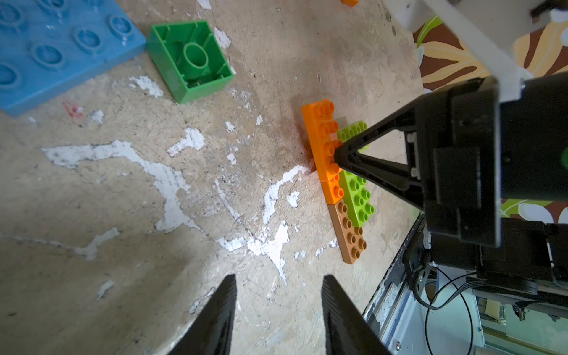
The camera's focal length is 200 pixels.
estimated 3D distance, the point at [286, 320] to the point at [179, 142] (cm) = 14.7
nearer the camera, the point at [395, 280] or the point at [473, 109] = point at [473, 109]
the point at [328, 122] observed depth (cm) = 17.9
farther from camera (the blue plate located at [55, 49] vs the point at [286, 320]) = point at [286, 320]
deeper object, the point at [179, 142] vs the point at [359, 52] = point at [359, 52]
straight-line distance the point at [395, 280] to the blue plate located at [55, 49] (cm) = 38.3
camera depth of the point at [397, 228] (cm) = 31.3
